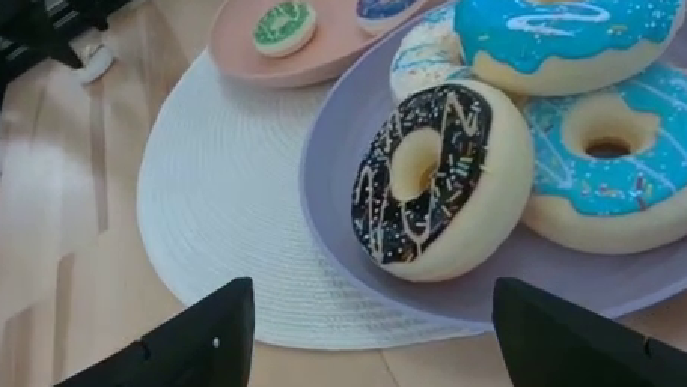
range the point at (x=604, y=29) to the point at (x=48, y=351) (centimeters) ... 31.7
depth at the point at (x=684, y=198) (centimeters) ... 15.9
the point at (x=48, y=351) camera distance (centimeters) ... 27.4
